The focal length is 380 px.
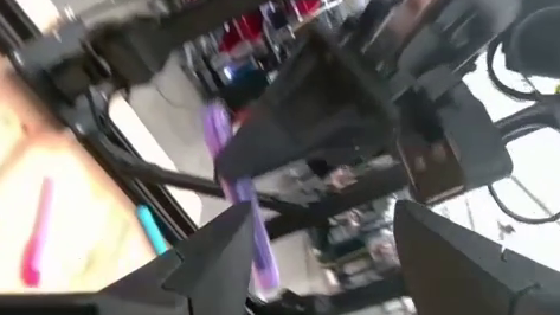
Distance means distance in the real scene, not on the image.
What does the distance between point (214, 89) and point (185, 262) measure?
425.1cm

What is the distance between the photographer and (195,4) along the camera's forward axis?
18.47 inches

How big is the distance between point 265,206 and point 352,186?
14.7 centimetres

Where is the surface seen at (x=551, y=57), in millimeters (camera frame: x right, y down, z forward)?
(136, -50, 185)

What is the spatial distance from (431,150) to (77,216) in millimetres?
443

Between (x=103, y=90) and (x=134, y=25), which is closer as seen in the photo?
(x=134, y=25)

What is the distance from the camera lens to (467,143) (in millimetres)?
193

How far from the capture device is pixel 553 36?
0.595ft

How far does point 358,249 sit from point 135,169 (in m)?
5.80

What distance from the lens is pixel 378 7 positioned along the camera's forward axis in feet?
0.54

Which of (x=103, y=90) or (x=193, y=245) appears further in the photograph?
(x=103, y=90)

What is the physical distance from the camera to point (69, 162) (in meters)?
0.51

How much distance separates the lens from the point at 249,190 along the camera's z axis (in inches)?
6.74

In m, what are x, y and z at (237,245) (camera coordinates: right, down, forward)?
(-0.009, 0.019, 0.084)

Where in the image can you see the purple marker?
(259, 244)

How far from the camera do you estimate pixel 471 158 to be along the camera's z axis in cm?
19.1

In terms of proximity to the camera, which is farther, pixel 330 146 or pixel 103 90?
pixel 103 90

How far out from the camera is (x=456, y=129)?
194 millimetres
